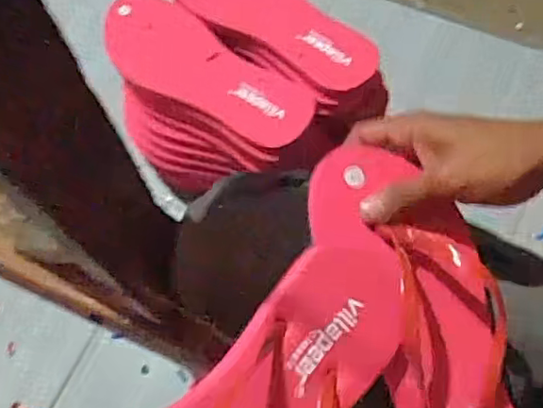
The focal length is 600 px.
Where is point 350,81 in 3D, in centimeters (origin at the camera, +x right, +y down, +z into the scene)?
(7.8, -11.9, 58.7)

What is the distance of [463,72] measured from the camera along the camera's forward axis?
2.767 ft

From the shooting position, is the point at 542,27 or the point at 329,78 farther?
the point at 542,27

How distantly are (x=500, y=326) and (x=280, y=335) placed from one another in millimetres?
146

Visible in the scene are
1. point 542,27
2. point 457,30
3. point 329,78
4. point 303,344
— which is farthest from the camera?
point 542,27

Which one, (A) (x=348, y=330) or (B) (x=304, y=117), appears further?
(B) (x=304, y=117)

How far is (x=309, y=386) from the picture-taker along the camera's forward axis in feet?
1.029

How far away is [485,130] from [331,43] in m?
0.288

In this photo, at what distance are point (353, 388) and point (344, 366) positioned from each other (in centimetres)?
1.3

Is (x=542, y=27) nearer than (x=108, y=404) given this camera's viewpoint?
No

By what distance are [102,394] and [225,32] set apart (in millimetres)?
415

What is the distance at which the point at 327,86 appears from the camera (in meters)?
0.590

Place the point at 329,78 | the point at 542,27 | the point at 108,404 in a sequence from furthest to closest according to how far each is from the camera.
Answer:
the point at 542,27 > the point at 108,404 > the point at 329,78

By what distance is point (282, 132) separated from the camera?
606 millimetres

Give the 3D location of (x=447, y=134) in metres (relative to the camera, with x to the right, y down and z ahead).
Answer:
(0.104, -0.041, 0.349)

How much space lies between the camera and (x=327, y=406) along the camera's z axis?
1.031 feet

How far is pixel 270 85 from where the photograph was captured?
60.1 cm

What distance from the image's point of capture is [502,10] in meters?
1.067

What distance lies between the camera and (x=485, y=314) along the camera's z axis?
364 millimetres

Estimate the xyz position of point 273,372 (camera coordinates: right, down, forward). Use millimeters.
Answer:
(2, 86, 306)

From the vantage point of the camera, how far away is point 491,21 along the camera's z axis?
108.6 centimetres

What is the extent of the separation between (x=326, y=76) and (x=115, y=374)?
1.320ft

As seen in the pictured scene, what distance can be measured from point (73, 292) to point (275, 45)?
345mm
